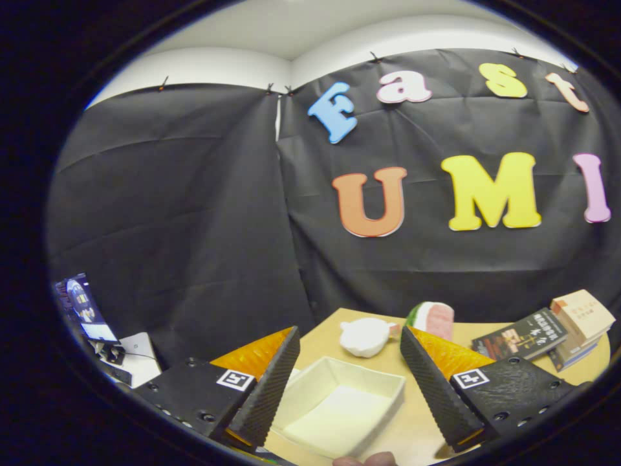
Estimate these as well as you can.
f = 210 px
Depth estimate for the toy watermelon slice seen at (433,318), please. No need to be exact.
18 inches
Give me the depth of the spot at pixel (374,328). No need to be exact.
20 inches
Which sits further from the lens, the spot at pixel (436,123) or the spot at pixel (295,222)?
the spot at pixel (295,222)
The spot at pixel (347,372) — depth? No need to be exact.
14 inches
